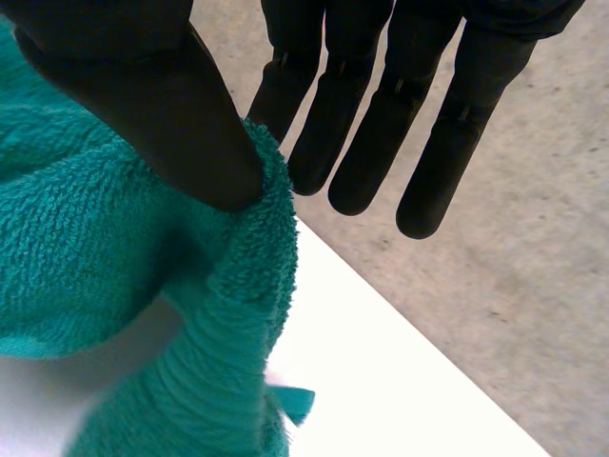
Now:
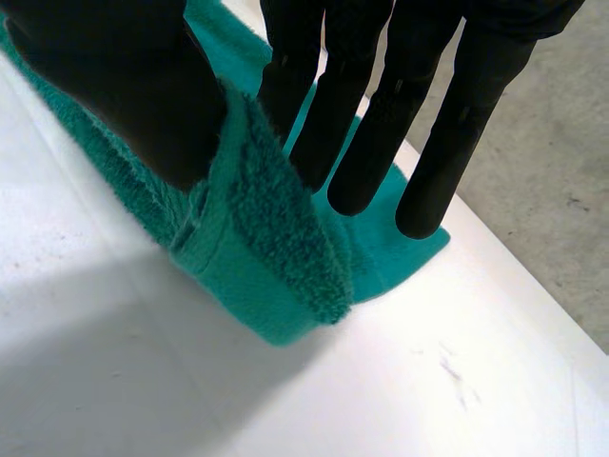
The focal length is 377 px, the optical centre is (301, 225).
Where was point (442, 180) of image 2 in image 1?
moved
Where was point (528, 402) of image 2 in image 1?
out of view
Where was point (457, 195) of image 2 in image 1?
[396, 311]
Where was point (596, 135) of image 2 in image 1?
[500, 259]
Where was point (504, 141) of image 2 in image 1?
[429, 263]
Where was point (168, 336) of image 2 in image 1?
out of view
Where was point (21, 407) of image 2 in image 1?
out of view
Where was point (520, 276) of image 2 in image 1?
[460, 389]
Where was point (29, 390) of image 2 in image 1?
out of view
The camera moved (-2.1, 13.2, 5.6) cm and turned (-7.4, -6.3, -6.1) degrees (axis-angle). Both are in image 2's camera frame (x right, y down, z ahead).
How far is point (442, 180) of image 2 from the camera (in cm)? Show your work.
Same point in image 1: it moved, so can't triangulate
Depth by eye ≈ 12.1 cm
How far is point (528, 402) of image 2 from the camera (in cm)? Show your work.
Same point in image 1: out of view, so can't triangulate
Depth by eye ≈ 27.9 cm
